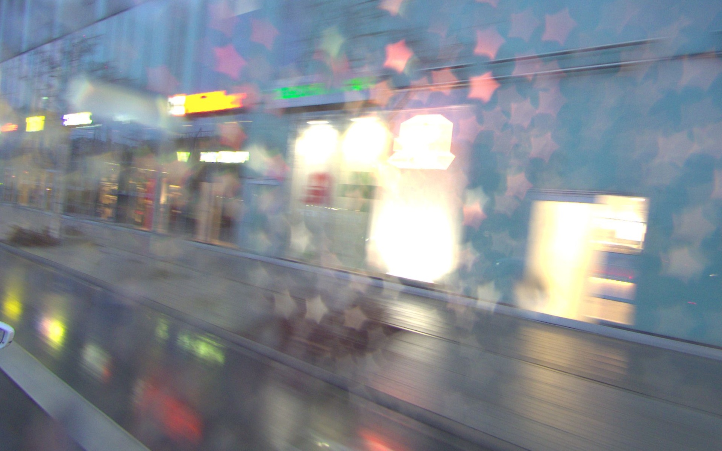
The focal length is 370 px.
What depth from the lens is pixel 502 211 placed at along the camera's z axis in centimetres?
745

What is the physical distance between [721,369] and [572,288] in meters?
2.19

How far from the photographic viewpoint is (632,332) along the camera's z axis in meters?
6.23

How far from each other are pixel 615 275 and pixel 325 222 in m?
6.37

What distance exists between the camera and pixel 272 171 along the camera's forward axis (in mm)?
10922

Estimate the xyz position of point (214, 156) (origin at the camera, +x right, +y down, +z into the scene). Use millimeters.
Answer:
(-4931, -2553, 12394)

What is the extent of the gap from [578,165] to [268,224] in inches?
313

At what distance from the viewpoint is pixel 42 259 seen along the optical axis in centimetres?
807

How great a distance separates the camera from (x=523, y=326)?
23.1 ft

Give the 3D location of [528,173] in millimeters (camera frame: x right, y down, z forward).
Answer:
(3232, -1164, 7207)

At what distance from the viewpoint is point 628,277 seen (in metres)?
6.35

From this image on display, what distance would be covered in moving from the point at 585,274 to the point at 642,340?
4.21 ft

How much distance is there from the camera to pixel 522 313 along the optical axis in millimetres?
7144

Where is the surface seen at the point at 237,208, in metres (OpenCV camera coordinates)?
(-3.89, -0.82, 11.59)

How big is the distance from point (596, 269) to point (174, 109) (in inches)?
337

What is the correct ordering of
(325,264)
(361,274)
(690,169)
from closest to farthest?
1. (690,169)
2. (361,274)
3. (325,264)

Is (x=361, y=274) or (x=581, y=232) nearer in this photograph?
(x=581, y=232)

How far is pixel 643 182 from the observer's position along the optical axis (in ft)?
20.5

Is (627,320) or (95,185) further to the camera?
(95,185)

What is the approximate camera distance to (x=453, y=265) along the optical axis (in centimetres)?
794

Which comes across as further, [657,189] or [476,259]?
[476,259]

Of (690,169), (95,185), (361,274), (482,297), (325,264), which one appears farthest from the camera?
(95,185)

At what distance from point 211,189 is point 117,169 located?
652 centimetres
